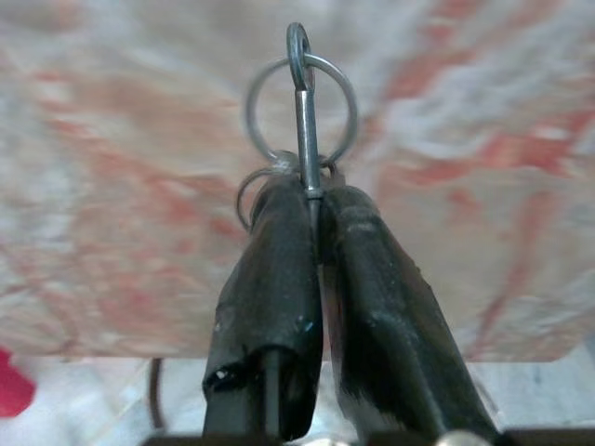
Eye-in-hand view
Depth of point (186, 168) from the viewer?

~30.4 centimeters

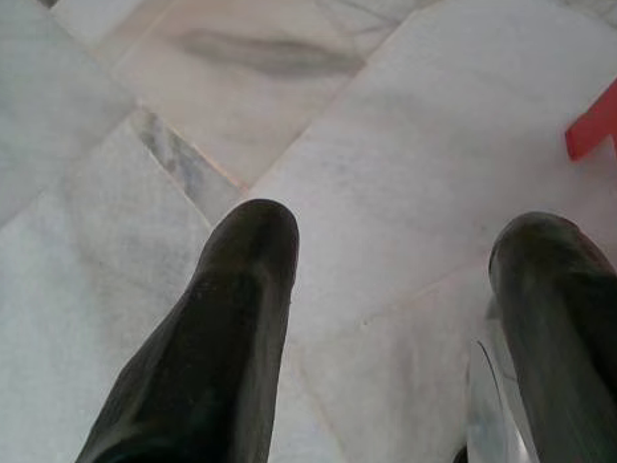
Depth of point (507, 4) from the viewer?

~66.2 centimeters

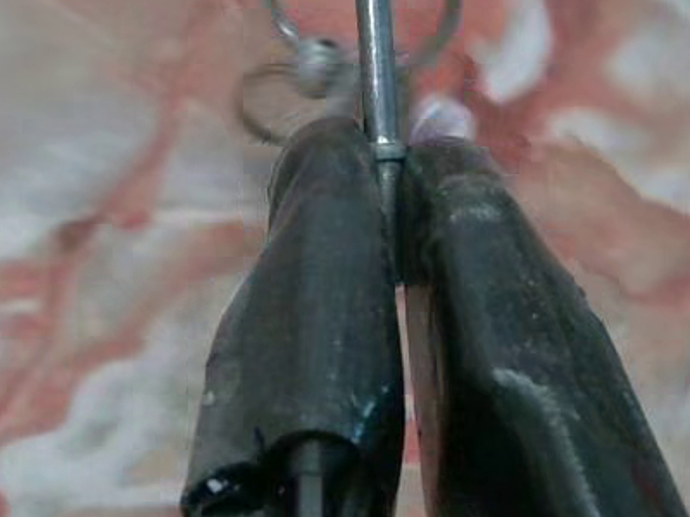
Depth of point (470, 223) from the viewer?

~6.9 centimeters

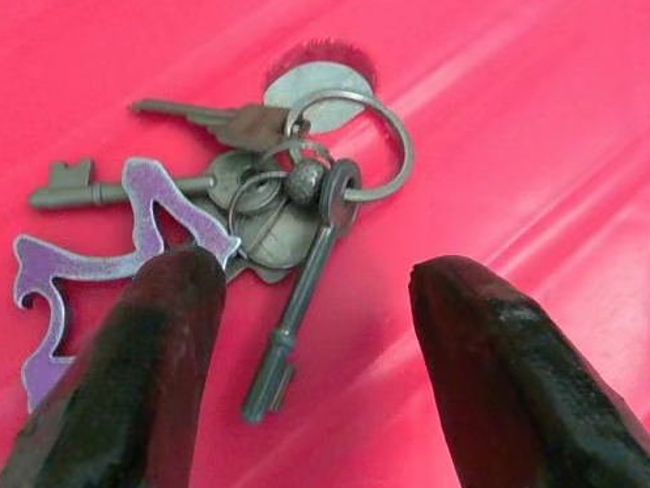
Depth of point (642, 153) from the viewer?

~14.1 centimeters

